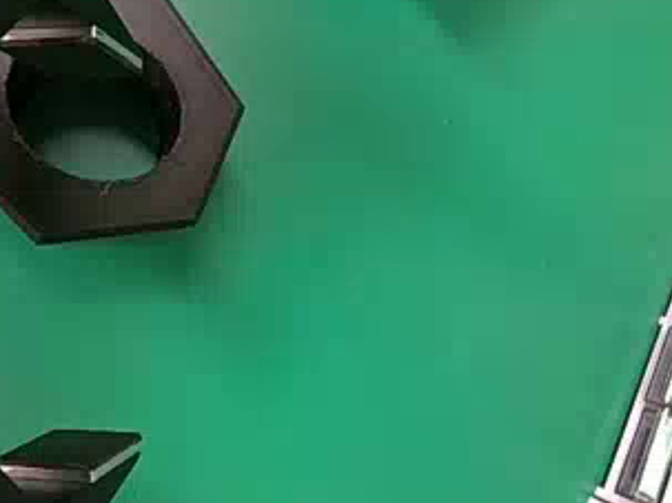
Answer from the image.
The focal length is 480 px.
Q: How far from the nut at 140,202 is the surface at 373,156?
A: approx. 0.140m
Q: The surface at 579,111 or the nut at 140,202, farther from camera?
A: the surface at 579,111
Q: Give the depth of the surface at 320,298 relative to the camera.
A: approx. 0.258m
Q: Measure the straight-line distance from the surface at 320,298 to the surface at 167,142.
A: approx. 0.109m
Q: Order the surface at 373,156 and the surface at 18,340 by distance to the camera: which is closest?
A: the surface at 18,340
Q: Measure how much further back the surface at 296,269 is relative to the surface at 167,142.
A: approx. 0.055m
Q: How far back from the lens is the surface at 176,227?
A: approx. 0.179m
